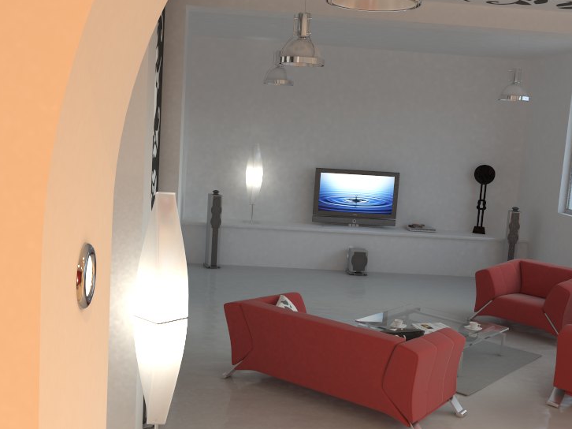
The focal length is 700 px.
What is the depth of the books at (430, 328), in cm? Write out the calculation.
Edge pixels: (415, 328), (450, 327)
Real span ~ 33.9 cm
Apparent span = sqrt((450 - 415)**2 + (328 - 327)**2) = 35 px
Depth = focal length * real span / apparent span = 700 * 33.9 / 35 = 678.0 cm
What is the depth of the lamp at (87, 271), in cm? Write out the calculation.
Edge pixels: (87, 243), (84, 308)
Real span ~ 10.3 cm
Apparent span = sqrt((87 - 84)**2 + (308 - 243)**2) = 65 px
Depth = focal length * real span / apparent span = 700 * 10.3 / 65 = 110.9 cm
